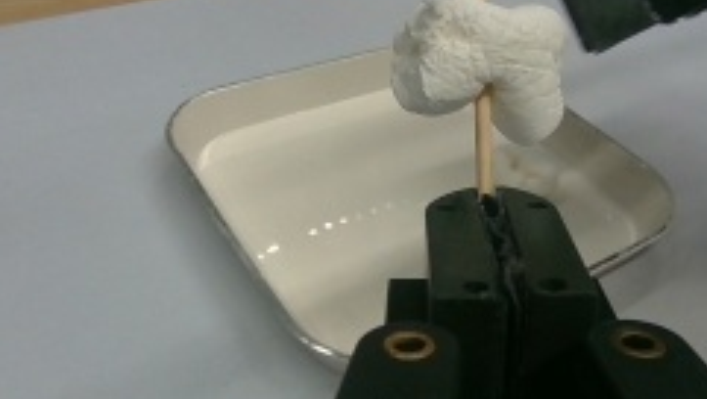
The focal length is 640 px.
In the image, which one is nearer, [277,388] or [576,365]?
[576,365]

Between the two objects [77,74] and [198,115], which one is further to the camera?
[77,74]

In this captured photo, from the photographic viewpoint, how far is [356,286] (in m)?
0.208

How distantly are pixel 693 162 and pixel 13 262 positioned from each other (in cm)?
26.7

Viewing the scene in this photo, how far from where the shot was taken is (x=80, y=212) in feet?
0.769

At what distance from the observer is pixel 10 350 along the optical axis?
0.190 metres

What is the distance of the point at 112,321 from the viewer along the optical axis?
19.8 centimetres

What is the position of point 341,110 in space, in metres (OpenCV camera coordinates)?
(-0.004, -0.039, 0.284)

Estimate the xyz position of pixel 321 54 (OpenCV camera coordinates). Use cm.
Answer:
(-1.5, -7.3, 32.6)

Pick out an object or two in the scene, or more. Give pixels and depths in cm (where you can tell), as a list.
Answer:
- shallow white tray (247, 183): 24.5 cm
- white marshmallow (479, 63)

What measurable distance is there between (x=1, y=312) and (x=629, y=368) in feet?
0.628

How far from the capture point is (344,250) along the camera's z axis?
220 millimetres

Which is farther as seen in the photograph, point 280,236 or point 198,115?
point 198,115

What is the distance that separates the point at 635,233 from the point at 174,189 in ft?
0.566

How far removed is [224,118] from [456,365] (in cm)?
21.3

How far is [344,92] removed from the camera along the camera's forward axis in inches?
11.33

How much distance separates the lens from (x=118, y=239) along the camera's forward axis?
225 millimetres

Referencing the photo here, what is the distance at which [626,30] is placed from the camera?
16.8 centimetres
